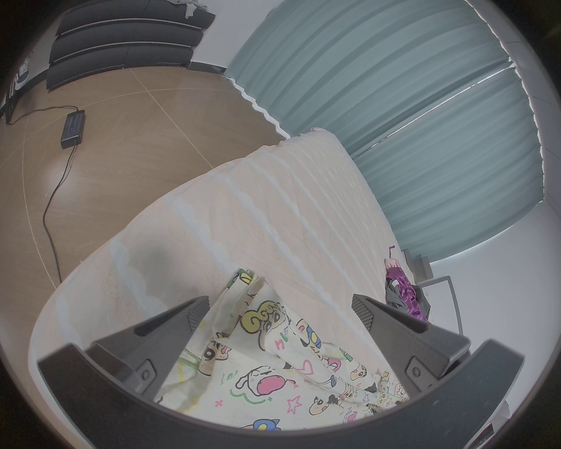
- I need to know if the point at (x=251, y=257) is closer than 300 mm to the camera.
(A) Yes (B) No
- (A) Yes
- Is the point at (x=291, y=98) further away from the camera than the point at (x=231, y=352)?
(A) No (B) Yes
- (B) Yes
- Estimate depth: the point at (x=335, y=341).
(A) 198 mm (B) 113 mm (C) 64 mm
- (A) 198 mm
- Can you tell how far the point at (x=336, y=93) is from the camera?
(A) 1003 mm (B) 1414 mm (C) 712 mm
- (A) 1003 mm
